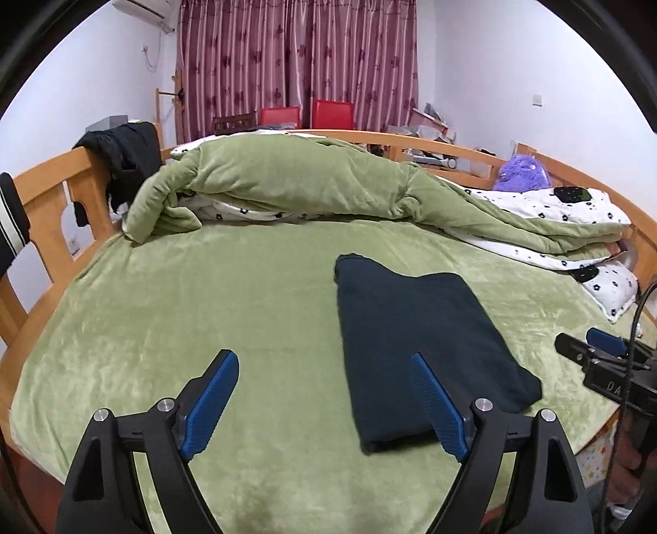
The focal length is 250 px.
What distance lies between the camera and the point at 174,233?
2.379 ft

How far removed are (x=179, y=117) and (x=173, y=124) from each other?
113 millimetres

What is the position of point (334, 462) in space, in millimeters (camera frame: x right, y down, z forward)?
(11, 205, 243)

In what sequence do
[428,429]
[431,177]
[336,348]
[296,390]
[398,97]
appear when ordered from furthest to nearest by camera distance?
[398,97]
[431,177]
[336,348]
[296,390]
[428,429]

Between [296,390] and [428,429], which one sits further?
[296,390]

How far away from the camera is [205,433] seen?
0.074 m

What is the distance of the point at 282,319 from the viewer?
1.426 feet

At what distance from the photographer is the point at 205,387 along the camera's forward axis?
0.085 m

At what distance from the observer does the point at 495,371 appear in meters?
0.296

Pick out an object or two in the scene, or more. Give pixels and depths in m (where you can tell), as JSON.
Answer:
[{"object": "dark navy garment", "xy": [415, 341], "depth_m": 0.368}, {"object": "green bed sheet", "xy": [185, 312], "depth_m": 0.435}, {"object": "wooden bed rail", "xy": [45, 214]}, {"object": "rolled green quilt", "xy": [288, 181], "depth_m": 0.666}]

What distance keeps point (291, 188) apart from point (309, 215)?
0.116 meters

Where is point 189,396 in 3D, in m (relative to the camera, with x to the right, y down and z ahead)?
(-0.051, 0.041, 0.079)

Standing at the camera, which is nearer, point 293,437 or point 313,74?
point 293,437

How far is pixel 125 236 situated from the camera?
70.7 cm

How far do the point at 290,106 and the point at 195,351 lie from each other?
2319mm

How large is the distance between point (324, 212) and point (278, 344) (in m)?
0.474

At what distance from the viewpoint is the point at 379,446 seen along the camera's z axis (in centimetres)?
25.9

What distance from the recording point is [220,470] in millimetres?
222
